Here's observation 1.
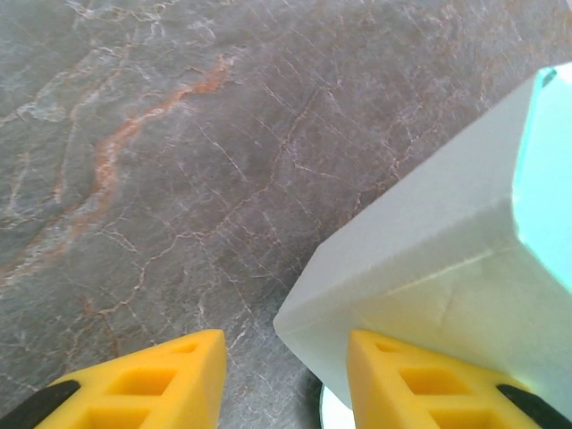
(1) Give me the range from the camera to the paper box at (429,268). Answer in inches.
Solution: 2.6
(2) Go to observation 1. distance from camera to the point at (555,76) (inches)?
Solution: 2.8
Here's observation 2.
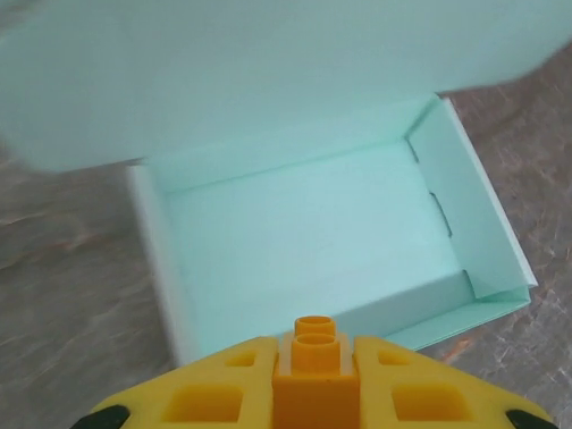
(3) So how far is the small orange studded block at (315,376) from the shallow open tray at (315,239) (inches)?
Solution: 6.0
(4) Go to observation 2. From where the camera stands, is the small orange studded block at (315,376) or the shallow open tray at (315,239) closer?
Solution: small orange studded block
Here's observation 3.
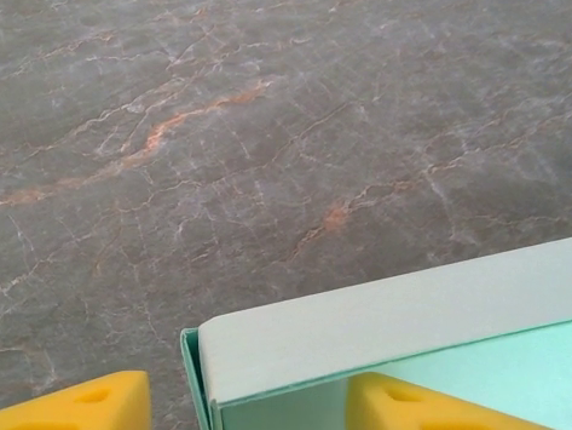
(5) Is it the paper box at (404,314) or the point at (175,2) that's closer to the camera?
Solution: paper box at (404,314)
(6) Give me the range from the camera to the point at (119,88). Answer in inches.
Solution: 11.4
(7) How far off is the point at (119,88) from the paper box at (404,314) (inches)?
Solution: 9.8
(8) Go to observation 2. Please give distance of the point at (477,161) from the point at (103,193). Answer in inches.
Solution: 7.2
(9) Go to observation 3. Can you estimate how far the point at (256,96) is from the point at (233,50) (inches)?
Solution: 1.8
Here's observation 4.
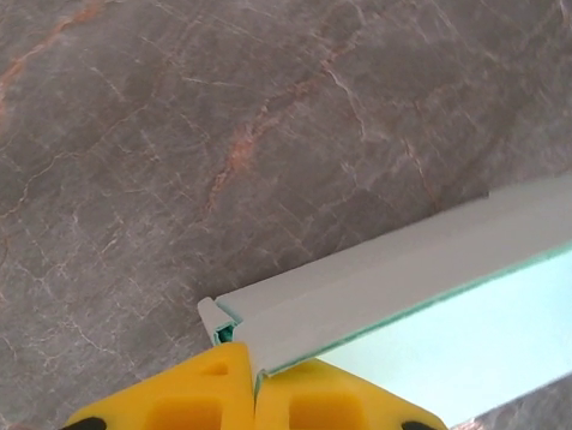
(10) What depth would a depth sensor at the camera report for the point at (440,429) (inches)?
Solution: 2.5
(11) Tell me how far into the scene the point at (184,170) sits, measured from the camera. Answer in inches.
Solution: 8.5
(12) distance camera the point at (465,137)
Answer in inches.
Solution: 9.7
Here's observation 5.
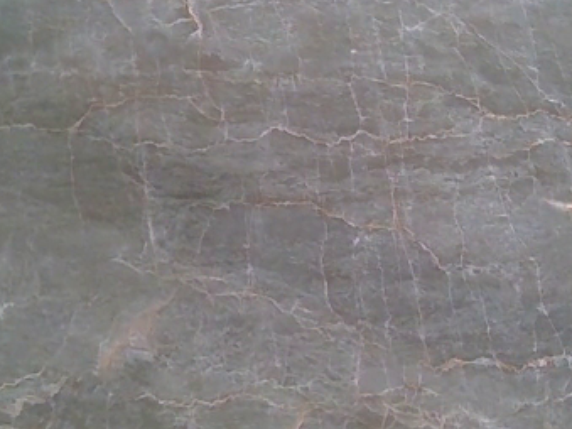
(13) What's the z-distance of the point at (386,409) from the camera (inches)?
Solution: 7.4
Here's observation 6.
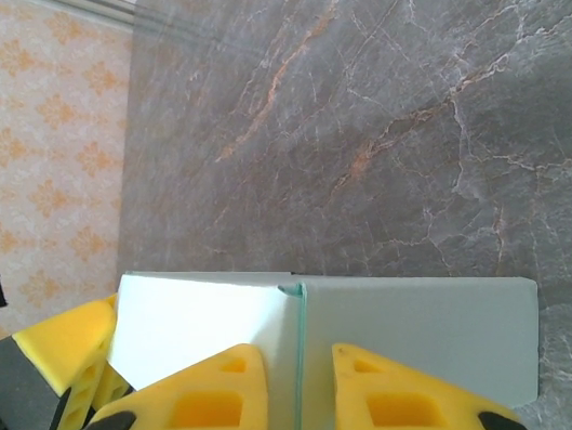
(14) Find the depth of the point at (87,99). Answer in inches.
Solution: 28.6
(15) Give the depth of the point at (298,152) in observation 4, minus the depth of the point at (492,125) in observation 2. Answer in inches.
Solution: -1.6
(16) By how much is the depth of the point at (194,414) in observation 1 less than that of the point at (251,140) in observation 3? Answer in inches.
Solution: 8.4
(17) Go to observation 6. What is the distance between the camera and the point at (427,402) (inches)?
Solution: 2.7
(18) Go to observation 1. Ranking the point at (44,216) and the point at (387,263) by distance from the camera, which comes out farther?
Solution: point at (44,216)
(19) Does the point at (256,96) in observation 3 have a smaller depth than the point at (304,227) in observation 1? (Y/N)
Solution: N
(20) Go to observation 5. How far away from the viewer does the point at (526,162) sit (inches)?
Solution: 8.8
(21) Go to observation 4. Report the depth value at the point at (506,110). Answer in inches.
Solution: 10.0
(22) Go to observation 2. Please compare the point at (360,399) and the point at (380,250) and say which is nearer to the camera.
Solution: point at (360,399)
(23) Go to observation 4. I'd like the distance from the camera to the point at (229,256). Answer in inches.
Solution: 8.6
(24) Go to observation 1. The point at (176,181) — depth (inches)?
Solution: 5.6
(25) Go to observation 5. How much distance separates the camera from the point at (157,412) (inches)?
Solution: 6.8
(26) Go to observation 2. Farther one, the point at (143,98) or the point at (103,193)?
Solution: point at (103,193)
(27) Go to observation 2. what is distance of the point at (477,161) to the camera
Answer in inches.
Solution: 8.3
